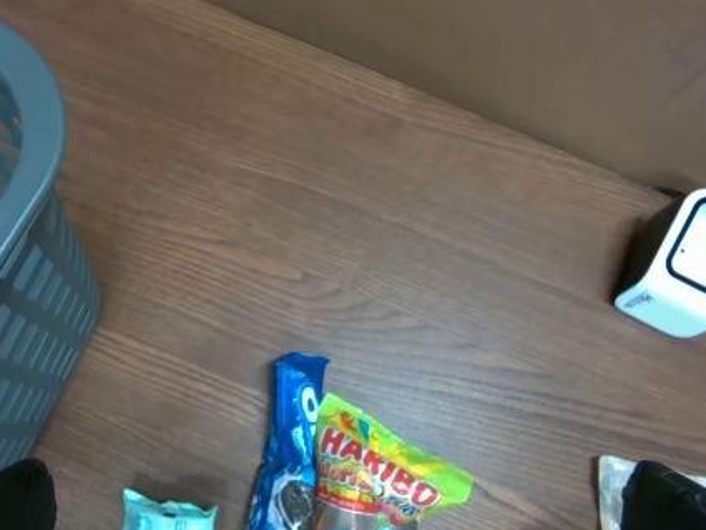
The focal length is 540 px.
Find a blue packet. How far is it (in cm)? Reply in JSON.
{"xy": [283, 500], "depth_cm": 44.3}
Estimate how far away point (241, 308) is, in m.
0.514
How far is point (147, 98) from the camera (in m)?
0.561
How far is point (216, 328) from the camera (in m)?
0.506
